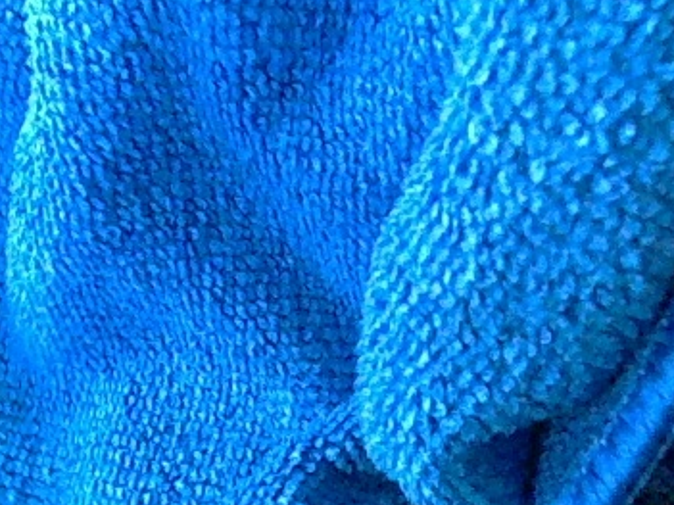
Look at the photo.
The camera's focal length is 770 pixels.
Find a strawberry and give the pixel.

The camera can't see the strawberry from here.

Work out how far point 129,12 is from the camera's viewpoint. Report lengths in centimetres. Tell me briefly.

Roughly 8.6 centimeters from the viewpoint.

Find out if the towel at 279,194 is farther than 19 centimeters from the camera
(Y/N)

N

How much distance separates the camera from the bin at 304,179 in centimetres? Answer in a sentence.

I don't see the bin anywhere in the frame.

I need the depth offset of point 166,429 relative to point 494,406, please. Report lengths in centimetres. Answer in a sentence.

Depth difference is 3.3 centimeters.

